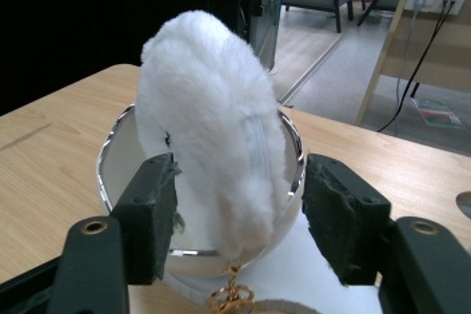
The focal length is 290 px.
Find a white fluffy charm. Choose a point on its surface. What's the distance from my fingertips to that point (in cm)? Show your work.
Where the fingertips would meet: at (239, 177), depth: about 11.2 cm
White fluffy charm: at (206, 104), depth: about 11.5 cm
Forward = object depth - fingertip depth = 11.5 - 11.2 = 0.3 cm
Right of the fingertips: about -1.3 cm
Down from the fingertips: about -2.8 cm
Total distance = sqrt(forward^2 + right^2 + down^2) = sqrt(0.3^2 + (-1.3)^2 + (-2.8)^2) = 3.1 cm
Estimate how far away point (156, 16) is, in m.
1.154
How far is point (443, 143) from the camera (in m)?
1.442
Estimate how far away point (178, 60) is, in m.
0.126
